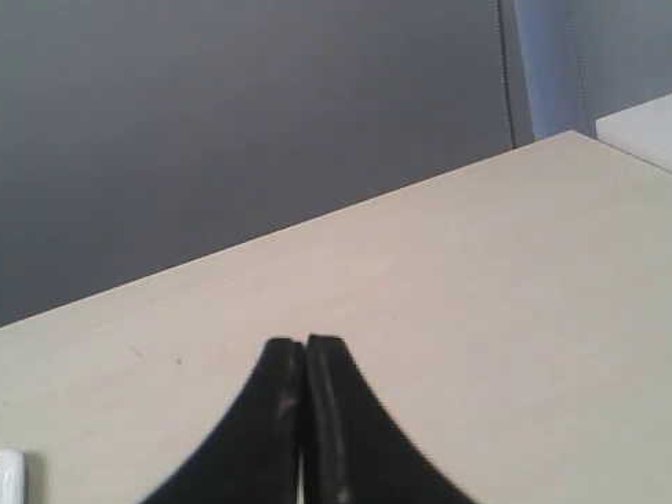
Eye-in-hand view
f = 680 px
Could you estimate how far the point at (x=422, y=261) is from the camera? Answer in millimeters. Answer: 582mm.
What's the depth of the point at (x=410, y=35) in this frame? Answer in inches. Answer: 35.9in.
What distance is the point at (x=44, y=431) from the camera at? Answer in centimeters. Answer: 51.2cm.
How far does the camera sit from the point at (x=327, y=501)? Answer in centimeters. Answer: 7.3cm.
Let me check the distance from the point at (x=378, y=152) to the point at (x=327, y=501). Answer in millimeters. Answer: 913mm.
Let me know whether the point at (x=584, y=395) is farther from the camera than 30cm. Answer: Yes.
